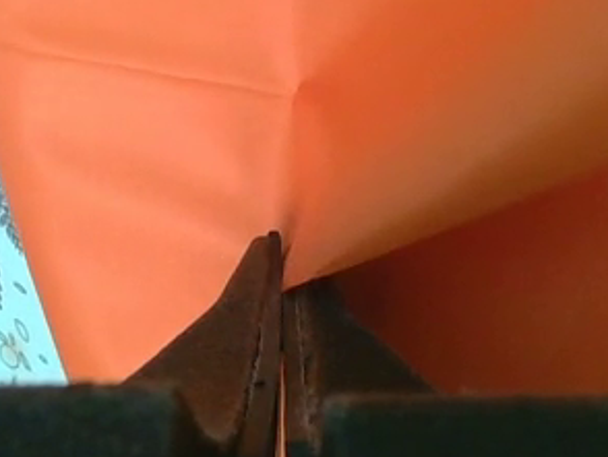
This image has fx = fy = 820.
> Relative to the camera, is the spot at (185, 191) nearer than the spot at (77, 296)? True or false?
True.
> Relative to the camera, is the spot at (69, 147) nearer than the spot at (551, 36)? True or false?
False.
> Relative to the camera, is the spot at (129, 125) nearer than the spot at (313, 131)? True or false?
False.
